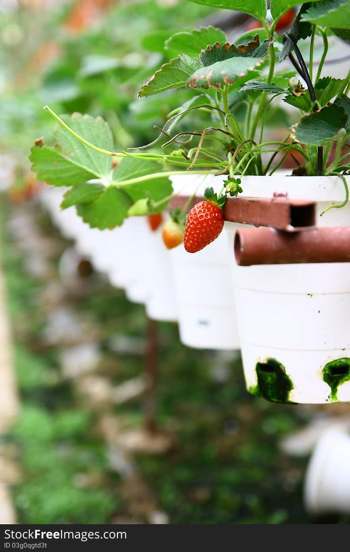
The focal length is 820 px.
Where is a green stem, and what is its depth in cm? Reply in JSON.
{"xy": [263, 93], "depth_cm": 64.5}
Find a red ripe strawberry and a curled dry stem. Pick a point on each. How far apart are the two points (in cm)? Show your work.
Red ripe strawberry: at (204, 222), depth ≈ 59.3 cm
Curled dry stem: at (170, 121), depth ≈ 65.0 cm
Offset across the image ≈ 8.7 cm
Depth offset = 65.0 - 59.3 = 5.7 cm
Total distance = sqrt(offset across the image^2 + depth offset^2) = sqrt(8.7^2 + 5.7^2) = 10.4 cm
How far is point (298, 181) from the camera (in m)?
0.591
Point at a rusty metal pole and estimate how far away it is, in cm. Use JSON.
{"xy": [150, 375], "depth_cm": 153.2}
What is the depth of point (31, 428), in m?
1.608
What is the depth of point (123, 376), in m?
1.894
